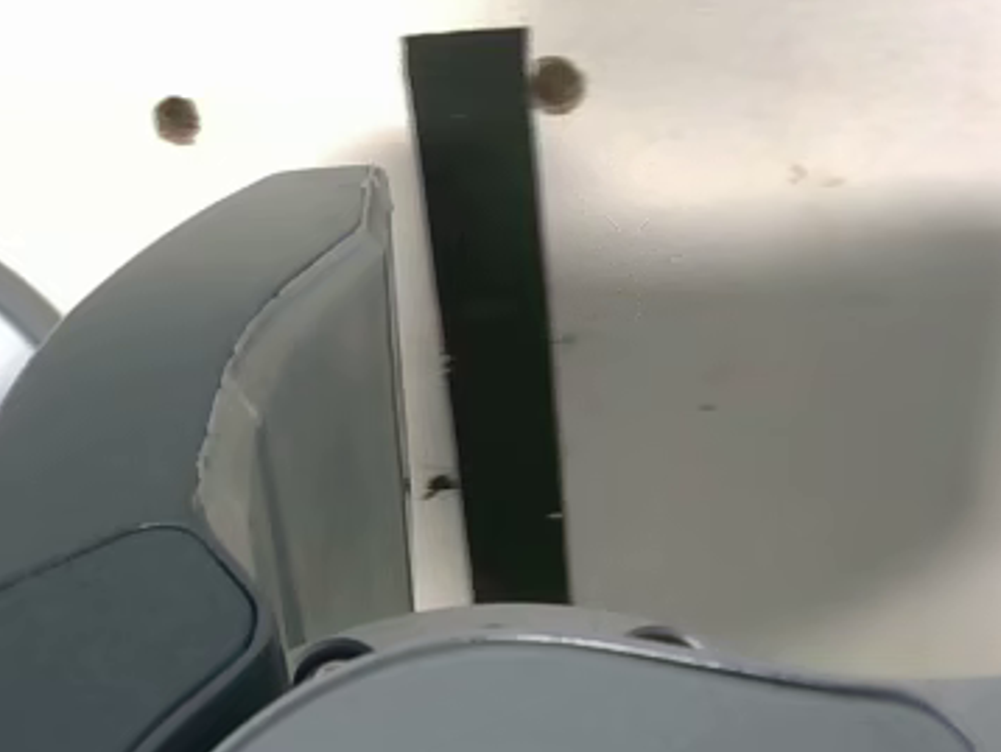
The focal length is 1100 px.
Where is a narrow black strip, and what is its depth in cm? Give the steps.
Location: (468, 79)
Edge pixels: (443, 323), (546, 314)
Apparent span = sqrt((546 - 443)^2 + (323 - 314)^2) = 103 px
Real span ≈ 1.8 cm
Depth = focal length * real span / apparent span = 1100 * 1.8 / 103 = 19.2 cm
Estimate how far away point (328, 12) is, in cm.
17.6
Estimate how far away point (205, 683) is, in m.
0.065
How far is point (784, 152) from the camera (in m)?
0.172
